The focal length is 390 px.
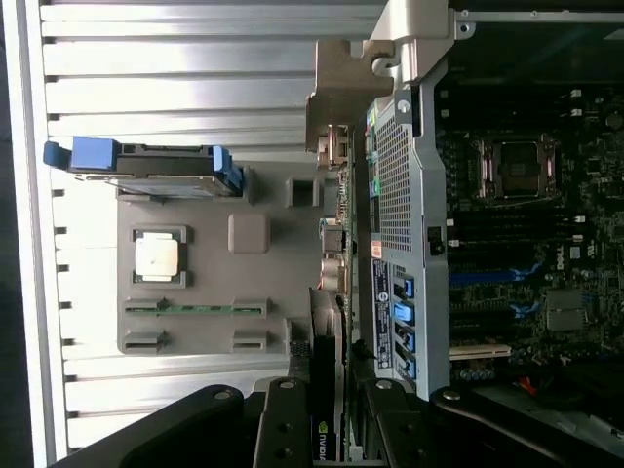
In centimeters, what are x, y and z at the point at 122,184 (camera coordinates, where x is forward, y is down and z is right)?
(29.6, -4.2, -14.7)

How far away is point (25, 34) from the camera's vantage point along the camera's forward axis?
40.4 cm

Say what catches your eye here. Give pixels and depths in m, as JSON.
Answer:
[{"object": "gpu", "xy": [325, 374], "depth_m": 0.130}]

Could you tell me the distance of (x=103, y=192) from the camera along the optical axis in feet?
1.347

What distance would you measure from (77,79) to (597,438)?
1.980 ft

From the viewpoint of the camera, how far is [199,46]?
413 millimetres

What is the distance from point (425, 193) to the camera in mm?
260

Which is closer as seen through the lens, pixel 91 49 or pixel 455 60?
pixel 455 60

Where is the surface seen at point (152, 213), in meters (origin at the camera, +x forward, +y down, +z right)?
(0.404, -0.027, -0.168)

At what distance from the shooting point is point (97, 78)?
409 millimetres

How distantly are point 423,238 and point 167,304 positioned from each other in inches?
11.05

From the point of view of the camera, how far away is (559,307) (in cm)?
42.4

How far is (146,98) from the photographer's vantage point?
16.20 inches

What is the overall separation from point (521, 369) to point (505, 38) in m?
0.330

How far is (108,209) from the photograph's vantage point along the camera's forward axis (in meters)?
0.411

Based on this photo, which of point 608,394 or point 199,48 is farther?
point 199,48

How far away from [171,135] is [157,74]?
6.7 cm
